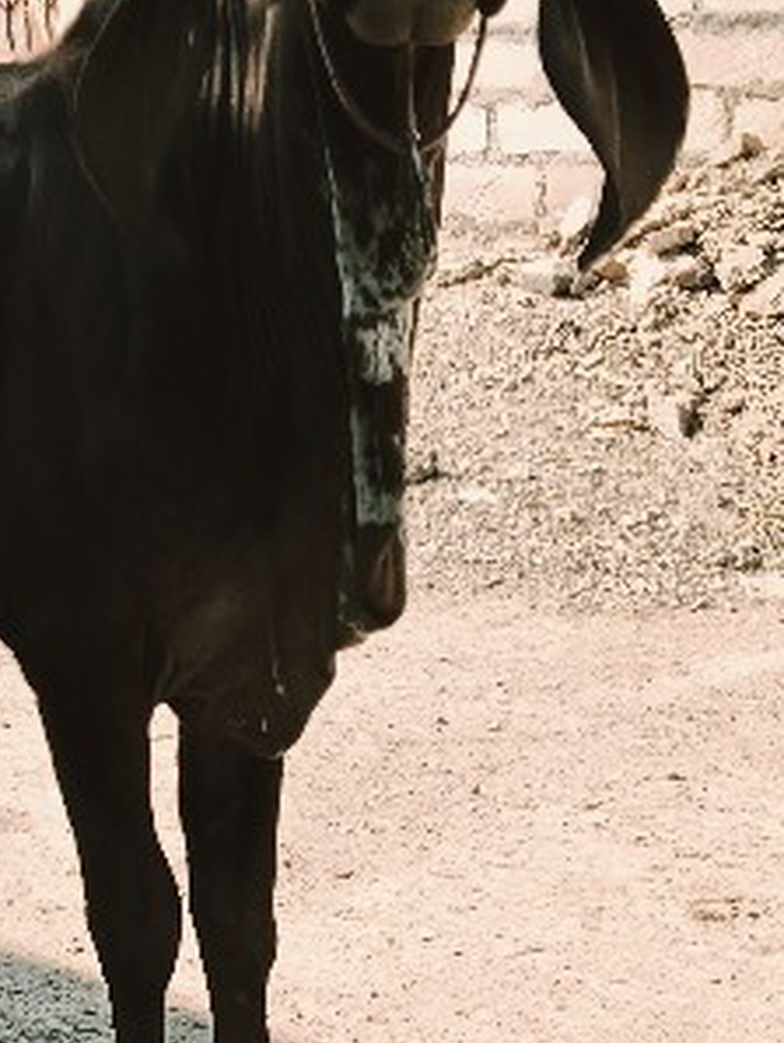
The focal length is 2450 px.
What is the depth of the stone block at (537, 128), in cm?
932.4
